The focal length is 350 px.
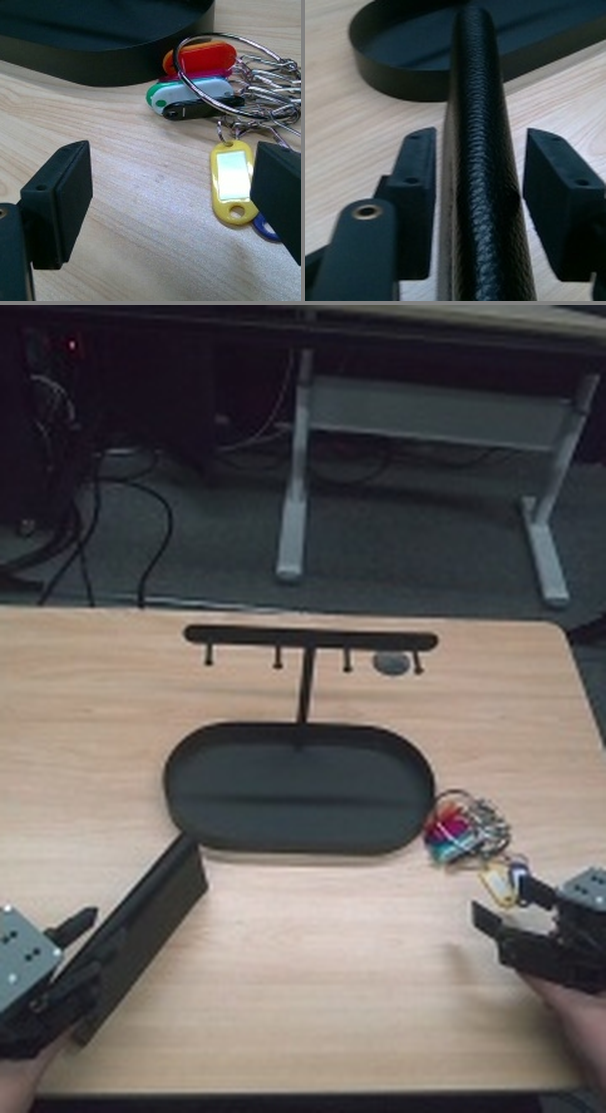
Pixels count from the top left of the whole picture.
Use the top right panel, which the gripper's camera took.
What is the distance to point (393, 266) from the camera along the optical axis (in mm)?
58

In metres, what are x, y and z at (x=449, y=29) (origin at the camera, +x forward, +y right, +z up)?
(0.353, -0.006, 0.124)

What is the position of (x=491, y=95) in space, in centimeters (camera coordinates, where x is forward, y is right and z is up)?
(14.1, 1.4, 2.3)

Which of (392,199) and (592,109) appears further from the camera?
(592,109)

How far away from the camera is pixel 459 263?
0.080m

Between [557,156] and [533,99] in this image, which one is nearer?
[557,156]

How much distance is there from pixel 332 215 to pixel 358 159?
0.044 m

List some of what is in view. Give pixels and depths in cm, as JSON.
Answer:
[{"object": "black textured leather wallet", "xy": [478, 146], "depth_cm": 10.8}]

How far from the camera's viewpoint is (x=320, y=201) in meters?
0.211

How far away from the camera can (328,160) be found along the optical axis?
0.233 meters

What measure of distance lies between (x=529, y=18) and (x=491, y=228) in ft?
1.081

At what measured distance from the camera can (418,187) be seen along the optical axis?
7.7 centimetres

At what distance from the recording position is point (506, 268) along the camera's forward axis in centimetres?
7.7

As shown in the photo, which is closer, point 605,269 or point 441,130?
point 605,269

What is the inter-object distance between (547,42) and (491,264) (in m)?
0.246

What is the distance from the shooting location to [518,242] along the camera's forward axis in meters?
0.085

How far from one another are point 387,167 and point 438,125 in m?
0.051

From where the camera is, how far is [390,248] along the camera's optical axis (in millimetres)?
61
